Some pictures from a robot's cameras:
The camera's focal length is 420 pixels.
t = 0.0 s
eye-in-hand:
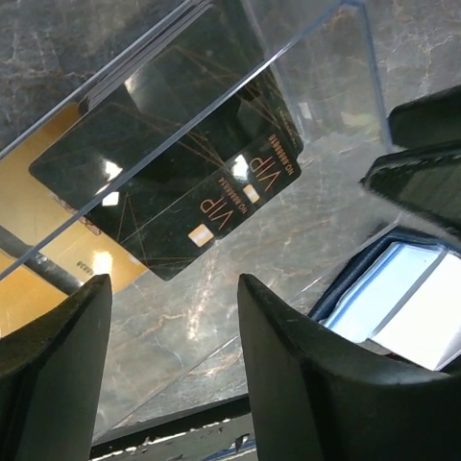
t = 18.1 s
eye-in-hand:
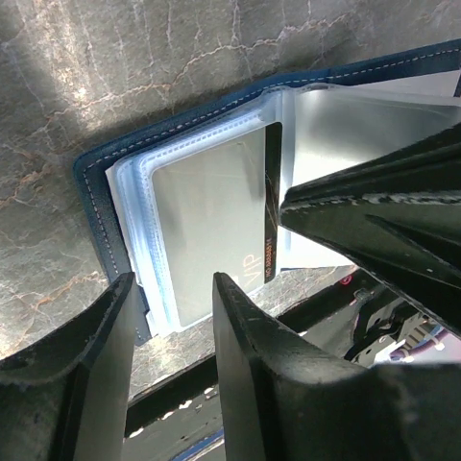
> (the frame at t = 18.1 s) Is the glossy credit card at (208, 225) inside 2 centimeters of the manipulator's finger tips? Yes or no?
No
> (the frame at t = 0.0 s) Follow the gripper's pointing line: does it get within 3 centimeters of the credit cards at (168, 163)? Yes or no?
Yes
